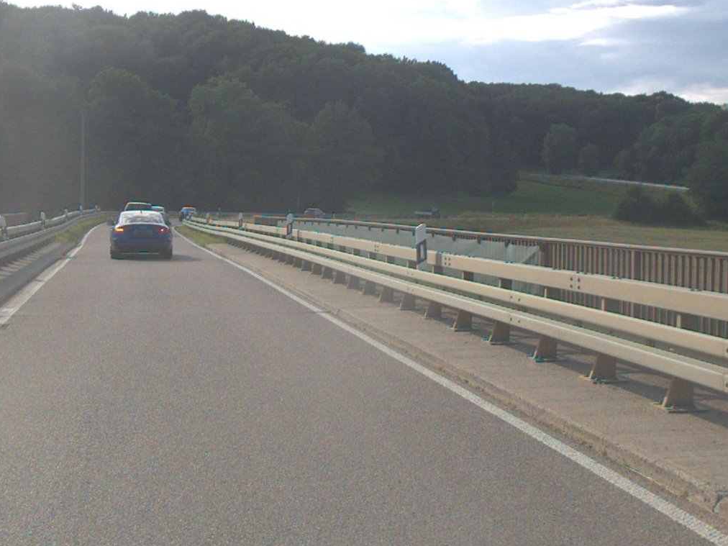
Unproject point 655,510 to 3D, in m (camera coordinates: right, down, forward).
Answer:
(1.39, 1.08, 5.81)

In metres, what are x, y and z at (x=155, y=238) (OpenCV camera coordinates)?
(-5.95, -0.92, 32.66)

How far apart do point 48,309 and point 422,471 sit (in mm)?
10311

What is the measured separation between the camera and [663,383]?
29.5 ft

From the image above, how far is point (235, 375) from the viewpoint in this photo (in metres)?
9.98

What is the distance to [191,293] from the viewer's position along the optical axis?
1853cm

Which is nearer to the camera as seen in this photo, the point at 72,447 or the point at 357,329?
the point at 72,447

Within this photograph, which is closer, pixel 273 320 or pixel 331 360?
pixel 331 360

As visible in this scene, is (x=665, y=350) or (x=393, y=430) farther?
(x=665, y=350)

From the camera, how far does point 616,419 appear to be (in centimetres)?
764

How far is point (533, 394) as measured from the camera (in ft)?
29.4

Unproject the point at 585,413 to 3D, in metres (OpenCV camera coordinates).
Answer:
(1.46, 0.88, 7.93)

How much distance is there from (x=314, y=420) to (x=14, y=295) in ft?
37.1

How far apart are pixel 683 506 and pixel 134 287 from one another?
1493 centimetres

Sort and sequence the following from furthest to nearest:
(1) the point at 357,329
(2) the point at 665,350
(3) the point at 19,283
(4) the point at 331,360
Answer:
(3) the point at 19,283 → (1) the point at 357,329 → (4) the point at 331,360 → (2) the point at 665,350

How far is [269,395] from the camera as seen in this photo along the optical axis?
9.02 metres

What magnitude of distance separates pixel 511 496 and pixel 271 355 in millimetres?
5386

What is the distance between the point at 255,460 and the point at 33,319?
28.2 ft

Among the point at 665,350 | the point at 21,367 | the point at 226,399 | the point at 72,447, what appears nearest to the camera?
the point at 72,447

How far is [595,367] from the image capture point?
970cm

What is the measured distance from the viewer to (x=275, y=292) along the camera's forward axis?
1891 cm

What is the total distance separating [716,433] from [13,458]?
4.13m

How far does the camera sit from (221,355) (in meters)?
11.3
